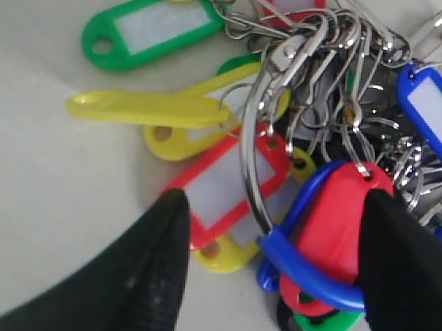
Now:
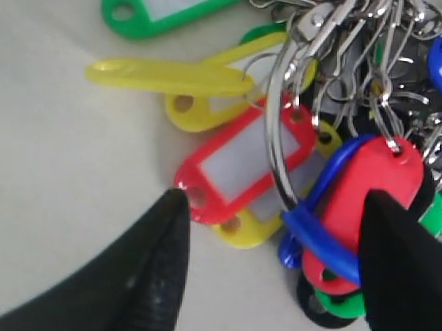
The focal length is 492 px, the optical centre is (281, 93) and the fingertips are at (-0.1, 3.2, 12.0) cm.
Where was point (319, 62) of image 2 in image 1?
[293, 90]
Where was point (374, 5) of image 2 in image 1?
[344, 36]
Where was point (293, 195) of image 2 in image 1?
[268, 220]
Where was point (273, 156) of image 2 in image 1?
[248, 183]
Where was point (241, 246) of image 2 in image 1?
[221, 271]
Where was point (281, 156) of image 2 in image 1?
[256, 180]
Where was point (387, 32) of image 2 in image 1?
[357, 61]
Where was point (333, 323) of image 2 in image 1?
out of view
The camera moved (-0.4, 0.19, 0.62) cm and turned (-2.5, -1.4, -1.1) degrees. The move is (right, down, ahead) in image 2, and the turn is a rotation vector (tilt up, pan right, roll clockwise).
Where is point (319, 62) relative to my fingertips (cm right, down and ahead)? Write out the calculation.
Same point in image 1: (293, 90)
Lens distortion: small
Corrected for the turn = (293, 90) rotated by (2.5, 1.4, 1.1) degrees = (305, 69)
Shift in x = 305 - 319 = -14 px
Pixels from centre = 305 - 281 = 24 px
Depth = (focal length × move right - pixels from centre × move ahead) / shift = (492 × (-0.4) - 24 × 0.62) / (-14) = (-196.8 - 14.88) / (-14) = -211.68 / (-14) = 15.1 cm
Right of the camera = (x - centre x) × depth / focal length = (319 - 281) × 15.1 / 492 = 1.2 cm
Down from the camera = (y - centre y) × depth / focal length = (62 - 93) × 15.1 / 492 = -1.0 cm
From the fingertips = (right, down, depth) - fingertips = (1.2, -1.0, 15.1) - (-0.1, 3.2, 12.0) = (1.3, -4.2, 3.1) cm
Would closing now pinch that exact spot? no
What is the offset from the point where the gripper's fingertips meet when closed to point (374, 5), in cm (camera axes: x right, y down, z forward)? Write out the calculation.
Same point in image 1: (344, 36)
Lens distortion: small
Corrected for the turn = (344, 36) rotated by (2.5, 1.4, 1.1) degrees = (358, 15)
Shift in x = 358 - 374 = -16 px
Pixels from centre = 358 - 281 = 77 px
Depth = (focal length × move right - pixels from centre × move ahead) / shift = (492 × (-0.4) - 77 × 0.62) / (-16) = (-196.8 - 47.74) / (-16) = -244.54 / (-16) = 15.3 cm
Right of the camera = (x - centre x) × depth / focal length = (374 - 281) × 15.3 / 492 = 2.9 cm
Down from the camera = (y - centre y) × depth / focal length = (5 - 93) × 15.3 / 492 = -2.7 cm
From the fingertips = (right, down, depth) - fingertips = (2.9, -2.7, 15.3) - (-0.1, 3.2, 12.0) = (3.0, -5.9, 3.3) cm
Would closing now pinch that exact spot? no
